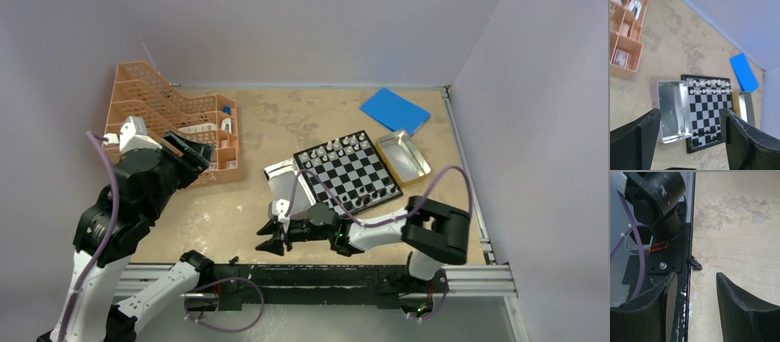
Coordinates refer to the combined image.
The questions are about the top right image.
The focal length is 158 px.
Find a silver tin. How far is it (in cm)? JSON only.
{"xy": [669, 109], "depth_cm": 54.3}
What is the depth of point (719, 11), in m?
0.726
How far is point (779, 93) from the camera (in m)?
0.973
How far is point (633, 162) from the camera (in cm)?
8.7
